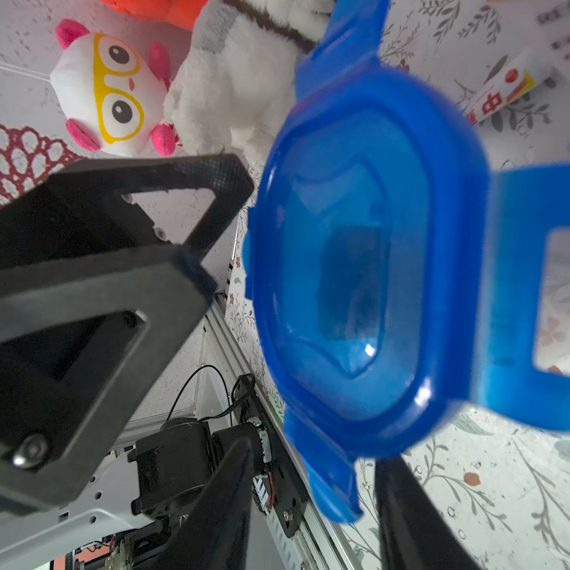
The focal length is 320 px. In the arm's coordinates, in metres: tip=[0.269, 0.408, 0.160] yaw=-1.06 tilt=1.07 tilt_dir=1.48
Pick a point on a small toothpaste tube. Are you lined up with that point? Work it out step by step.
Small toothpaste tube: at (527, 70)
Spot straight below the gripper: (315, 460)
Gap right in the picture ≈ 0.010 m
Gap up in the picture ≈ 0.154 m
Picture right, in the arm's axes = (cos(yaw), sin(yaw)) = (cos(-1.06), sin(-1.06)) = (0.489, -0.872)
Picture up, in the arm's axes = (-sin(yaw), cos(yaw)) = (0.872, 0.489)
Move = gap right * picture right + gap up * picture up = 0.010 * (0.489, -0.872) + 0.154 * (0.872, 0.489) = (0.139, 0.067) m
Goal = tip + move = (0.269, 0.408) + (0.139, 0.067) = (0.408, 0.475) m
Length of the move = sqrt(0.139^2 + 0.067^2) = 0.154 m
Lined up (within 0.02 m)? 0.154 >= 0.02, so no
